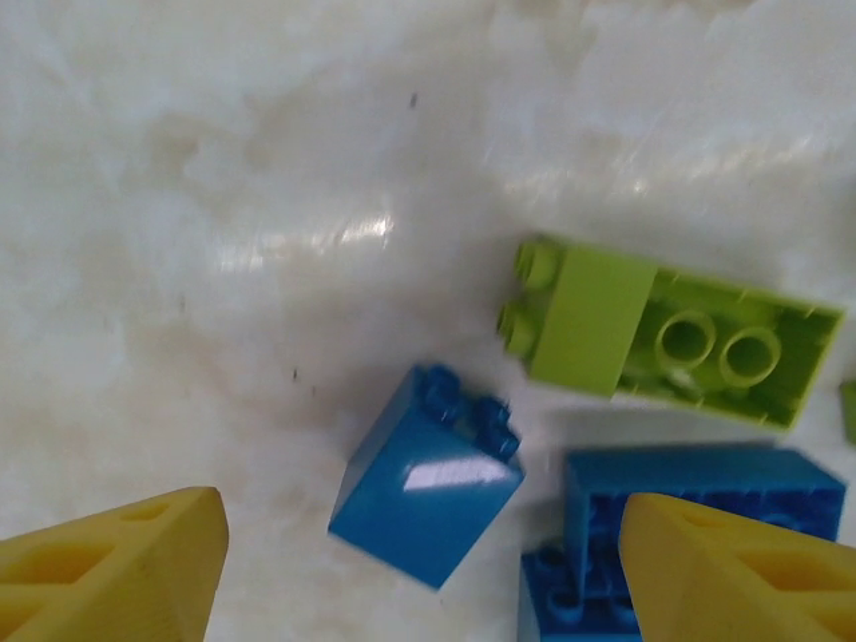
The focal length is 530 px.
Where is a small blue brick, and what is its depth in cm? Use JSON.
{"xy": [428, 475], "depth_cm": 12.2}
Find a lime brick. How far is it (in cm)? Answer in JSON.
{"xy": [669, 328], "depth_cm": 12.7}
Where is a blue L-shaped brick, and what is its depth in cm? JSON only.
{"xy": [602, 479], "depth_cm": 13.6}
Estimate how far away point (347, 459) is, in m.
0.15
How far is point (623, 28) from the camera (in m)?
0.12
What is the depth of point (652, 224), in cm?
13.6
